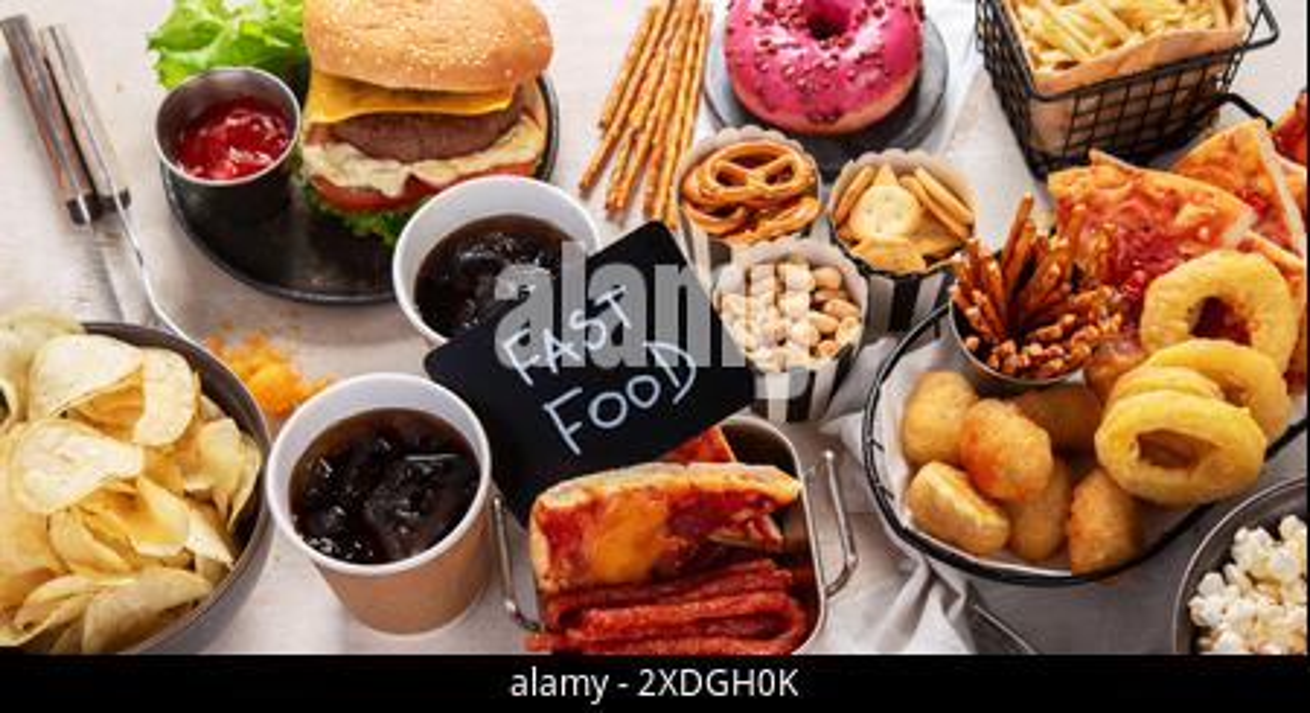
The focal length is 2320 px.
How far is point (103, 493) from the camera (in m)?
0.95
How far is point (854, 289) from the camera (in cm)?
105.0
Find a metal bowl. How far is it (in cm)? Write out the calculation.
Location: (251, 522)
Endpoints: (199, 347), (219, 632)
Size in pixels = √((219 − 199)² + (632 − 347)²) = 286 px
Real size ≈ 11.8 cm
Distance from the camera = focal length × real size ÷ size in pixels = 2320 × 11.8 ÷ 286 = 95.7 cm
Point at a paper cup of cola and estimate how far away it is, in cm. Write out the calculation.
Location: (388, 499)
Endpoints: (342, 382), (438, 624)
Size in pixels = √((438 − 342)² + (624 − 382)²) = 260 px
Real size ≈ 10.6 cm
Distance from the camera = focal length × real size ÷ size in pixels = 2320 × 10.6 ÷ 260 = 94.6 cm
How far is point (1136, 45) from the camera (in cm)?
106.5
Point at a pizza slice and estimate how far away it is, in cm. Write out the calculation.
Location: (644, 519)
Endpoints: (531, 551), (796, 481)
Size in pixels = √((796 − 531)² + (551 − 481)²) = 274 px
Real size ≈ 11.0 cm
Distance from the camera = focal length × real size ÷ size in pixels = 2320 × 11.0 ÷ 274 = 93.1 cm
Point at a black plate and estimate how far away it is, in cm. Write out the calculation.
Location: (307, 240)
Endpoints: (213, 260), (548, 178)
Size in pixels = √((548 − 213)² + (260 − 178)²) = 345 px
Real size ≈ 16.7 cm
Distance from the camera = focal length × real size ÷ size in pixels = 2320 × 16.7 ÷ 345 = 112.3 cm
